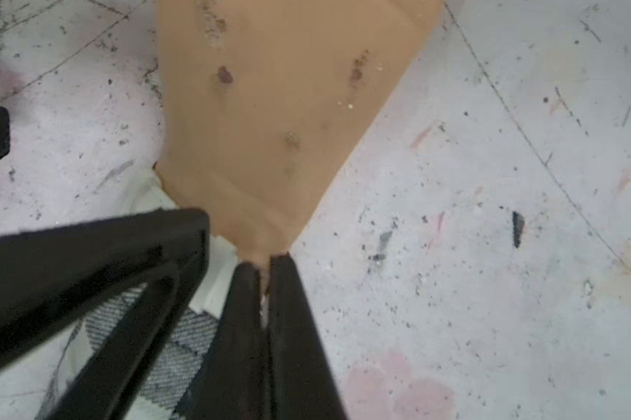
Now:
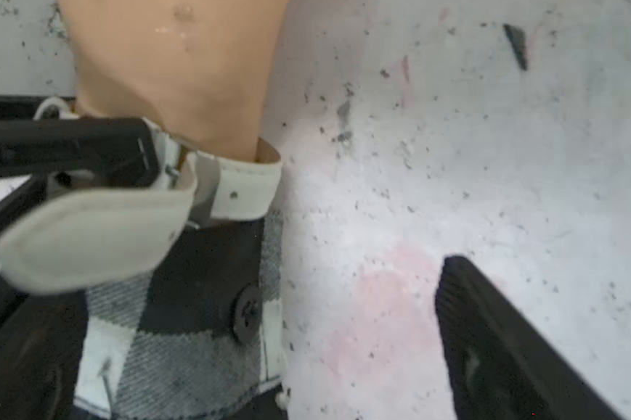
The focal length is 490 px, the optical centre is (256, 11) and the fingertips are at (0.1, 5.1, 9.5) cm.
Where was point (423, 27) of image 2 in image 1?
[462, 194]
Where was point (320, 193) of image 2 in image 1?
[344, 296]
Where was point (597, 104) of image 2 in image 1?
[549, 283]
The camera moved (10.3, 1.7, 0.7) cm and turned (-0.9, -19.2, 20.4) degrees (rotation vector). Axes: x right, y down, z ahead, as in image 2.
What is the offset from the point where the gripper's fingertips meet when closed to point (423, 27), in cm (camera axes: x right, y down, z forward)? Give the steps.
Same point in image 1: (462, 194)
Lens distortion: small
With the camera's turn undone = (462, 194) rotated by (0.9, 19.2, -20.4) degrees = (763, 94)
Shift in x = 763 − 423 = 340 px
Pixels from centre = 763 − 256 = 507 px
Depth = (focal length × move right − pixels from centre × move ahead) ÷ shift = (490 × 10.3 − 507 × 0.7) ÷ 340 = (5047 − 354.9) ÷ 340 = 4692.1 ÷ 340 = 13.8 cm
Right of the camera = (x − centre x) × depth ÷ focal length = (423 − 256) × 13.8 ÷ 490 = 4.7 cm
Down from the camera = (y − centre y) × depth ÷ focal length = (27 − 11) × 13.8 ÷ 490 = 0.5 cm
From the fingertips = (right, down, depth) − fingertips = (4.7, 0.5, 13.8) − (0.1, 5.1, 9.5) = (4.6, -4.6, 4.3) cm
Between the fingers? no
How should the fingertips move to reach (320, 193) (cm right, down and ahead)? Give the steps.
Same point in image 1: (344, 296)
Lens distortion: small
With the camera's turn undone = (344, 296) rotated by (0.9, 19.2, -20.4) degrees = (642, 245)
Shift in x = 642 − 320 = 322 px
Pixels from centre = 642 − 256 = 386 px
Depth = (focal length × move right − pixels from centre × move ahead) ÷ shift = (490 × 10.3 − 386 × 0.7) ÷ 322 = (5047 − 270.2) ÷ 322 = 4776.8 ÷ 322 = 14.8 cm
Right of the camera ≈ 1.9 cm
Down from the camera ≈ 5.1 cm
From the fingertips = (right, down, depth) − fingertips = (1.9, 5.1, 14.8) − (0.1, 5.1, 9.5) = (1.8, 0.0, 5.3) cm
Between the fingers? no
